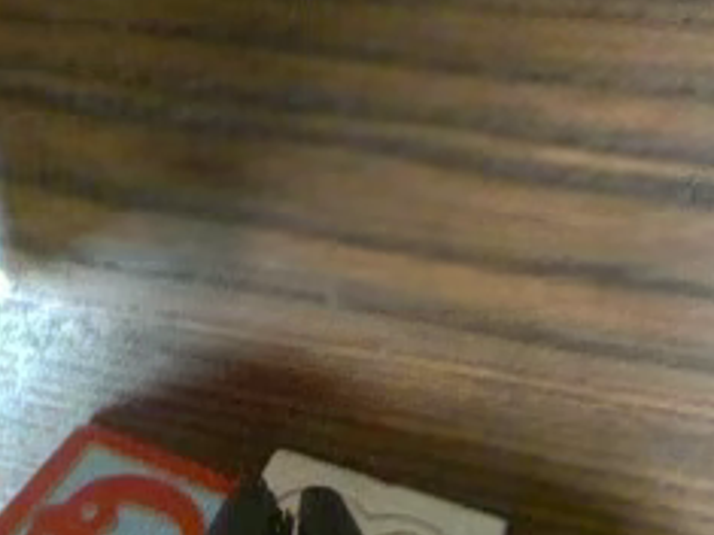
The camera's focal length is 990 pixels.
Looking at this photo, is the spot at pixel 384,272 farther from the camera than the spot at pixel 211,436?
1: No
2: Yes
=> 1
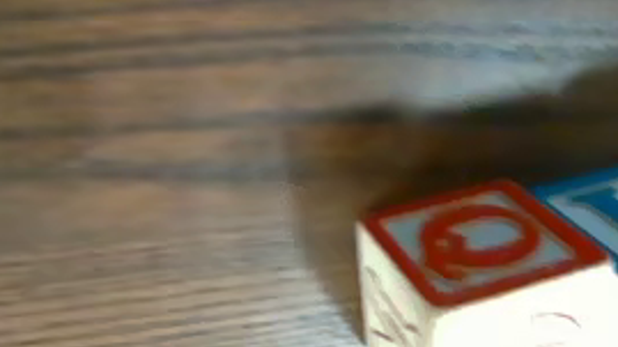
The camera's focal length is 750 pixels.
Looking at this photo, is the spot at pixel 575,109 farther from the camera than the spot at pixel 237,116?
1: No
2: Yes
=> 2
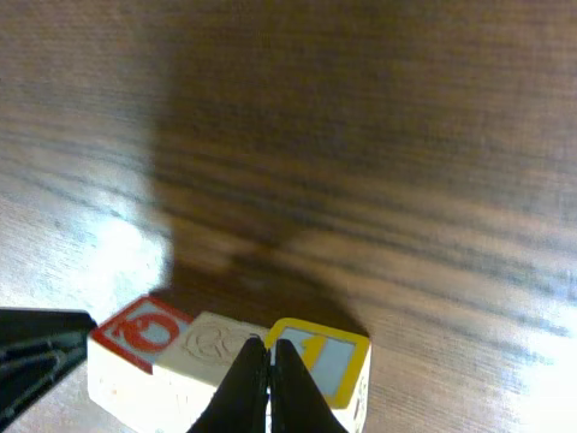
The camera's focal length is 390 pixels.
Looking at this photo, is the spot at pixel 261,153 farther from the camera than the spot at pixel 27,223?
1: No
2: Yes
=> 1
